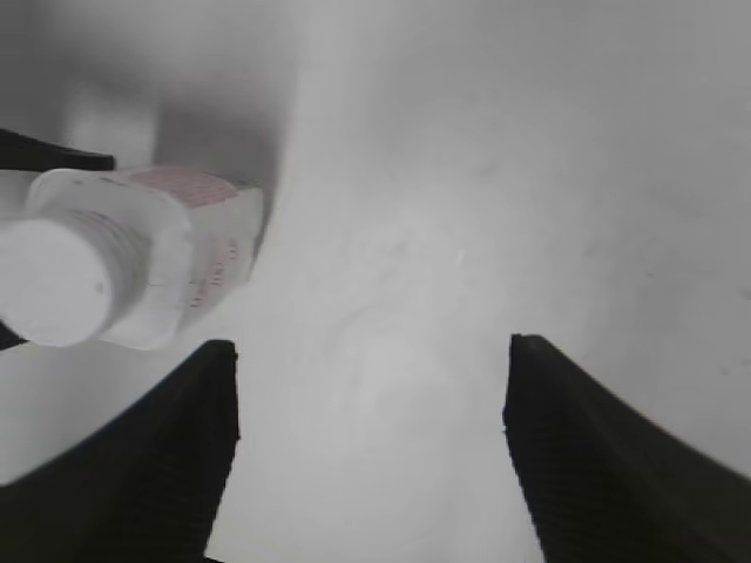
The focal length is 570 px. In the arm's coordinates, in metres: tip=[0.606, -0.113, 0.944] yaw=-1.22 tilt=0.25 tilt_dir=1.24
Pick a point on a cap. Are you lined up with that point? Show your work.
Cap: at (53, 278)
Where the gripper would land: (429, 227)
Error right in the picture ~ -0.098 m
Error up in the picture ~ 0.008 m (as if seen from straight overhead; perspective puts the point's pixel below the landing spot)
Picture right, in the arm's axes = (cos(yaw), sin(yaw)) = (cos(-1.22), sin(-1.22)) = (0.344, -0.939)
Picture up, in the arm's axes = (-sin(yaw), cos(yaw)) = (0.939, 0.344)
Move = error right * picture right + error up * picture up = -0.098 * (0.344, -0.939) + 0.008 * (0.939, 0.344) = (-0.026, 0.095) m
Goal = tip + move = (0.606, -0.113) + (-0.026, 0.095) = (0.580, -0.018) m
Length of the move = sqrt((-0.026)**2 + 0.095**2) = 0.098 m
Lined up (within 0.02 m)? 0.098 >= 0.02, so no
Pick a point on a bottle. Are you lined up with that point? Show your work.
Bottle: at (177, 276)
Where the gripper would land: (429, 227)
Error right in the picture ~ -0.077 m
Error up in the picture ~ 0.001 m
Picture right, in the arm's axes = (cos(yaw), sin(yaw)) = (cos(-1.22), sin(-1.22)) = (0.344, -0.939)
Picture up, in the arm's axes = (-sin(yaw), cos(yaw)) = (0.939, 0.344)
Move = error right * picture right + error up * picture up = -0.077 * (0.344, -0.939) + 0.001 * (0.939, 0.344) = (-0.026, 0.073) m
Goal = tip + move = (0.606, -0.113) + (-0.026, 0.073) = (0.580, -0.040) m
Length of the move = sqrt((-0.026)**2 + 0.073**2) = 0.077 m
Lined up (within 0.02 m)? 0.077 >= 0.02, so no
